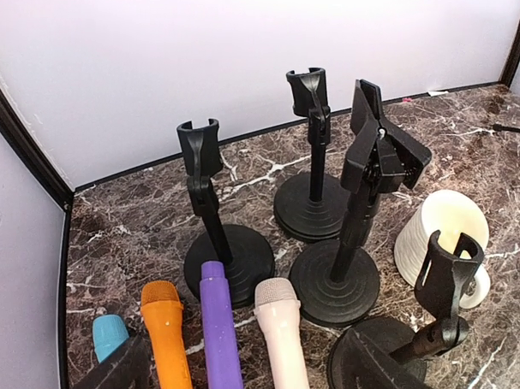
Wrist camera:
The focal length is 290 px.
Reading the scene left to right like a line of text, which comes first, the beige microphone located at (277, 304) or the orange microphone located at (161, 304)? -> the orange microphone
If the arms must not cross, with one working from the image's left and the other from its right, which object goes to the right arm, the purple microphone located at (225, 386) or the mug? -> the mug
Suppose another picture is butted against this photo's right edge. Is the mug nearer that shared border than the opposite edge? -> yes
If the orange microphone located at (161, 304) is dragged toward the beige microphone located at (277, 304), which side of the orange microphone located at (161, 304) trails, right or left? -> left
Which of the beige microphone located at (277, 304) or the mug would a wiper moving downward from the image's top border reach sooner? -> the mug
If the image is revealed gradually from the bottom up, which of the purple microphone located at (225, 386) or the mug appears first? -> the purple microphone
